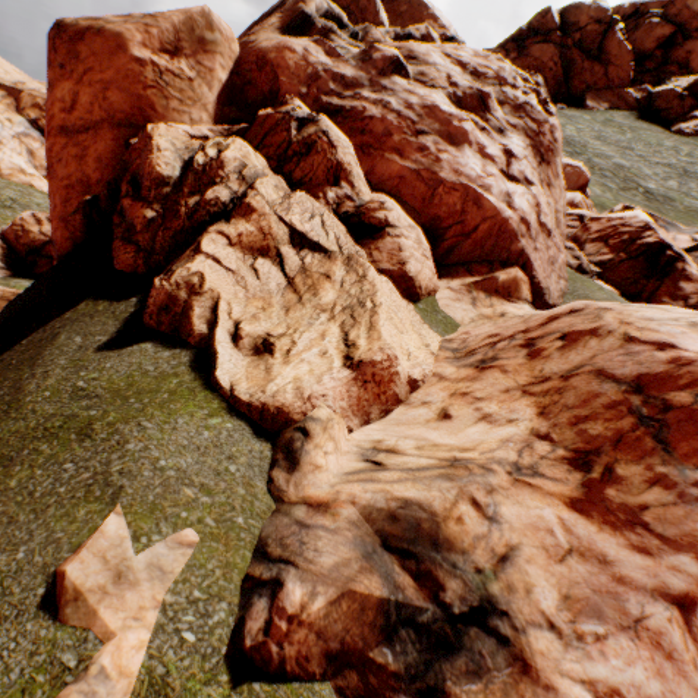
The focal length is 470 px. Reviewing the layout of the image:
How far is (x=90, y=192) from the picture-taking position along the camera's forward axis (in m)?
9.49

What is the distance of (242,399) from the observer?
4.93 meters

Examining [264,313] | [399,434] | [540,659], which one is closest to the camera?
[540,659]

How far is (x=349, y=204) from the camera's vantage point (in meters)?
9.26

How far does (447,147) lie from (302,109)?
319 centimetres

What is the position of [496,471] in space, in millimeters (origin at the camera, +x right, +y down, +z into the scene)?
(1421, 1200, 4606)

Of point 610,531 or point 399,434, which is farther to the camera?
point 399,434

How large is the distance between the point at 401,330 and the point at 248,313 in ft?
7.24

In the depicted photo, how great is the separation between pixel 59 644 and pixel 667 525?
15.2ft

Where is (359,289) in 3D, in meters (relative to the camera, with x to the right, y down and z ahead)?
(0.15, -0.89, 7.16)

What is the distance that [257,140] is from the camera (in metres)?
9.75

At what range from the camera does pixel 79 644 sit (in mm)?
2833

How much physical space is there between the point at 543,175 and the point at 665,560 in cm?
1014

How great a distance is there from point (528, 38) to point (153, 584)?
227 feet

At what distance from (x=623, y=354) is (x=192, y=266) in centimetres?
532

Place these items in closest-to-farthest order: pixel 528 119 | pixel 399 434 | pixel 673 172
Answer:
pixel 399 434 < pixel 528 119 < pixel 673 172

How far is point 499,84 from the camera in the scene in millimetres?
12339

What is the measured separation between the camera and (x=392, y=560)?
3830 millimetres

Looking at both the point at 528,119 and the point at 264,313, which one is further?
the point at 528,119

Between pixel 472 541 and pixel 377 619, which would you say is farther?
pixel 472 541

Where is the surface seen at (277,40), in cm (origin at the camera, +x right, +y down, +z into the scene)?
(-165, -699, 1089)

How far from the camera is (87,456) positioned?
414 centimetres

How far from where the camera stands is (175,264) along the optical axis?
651cm
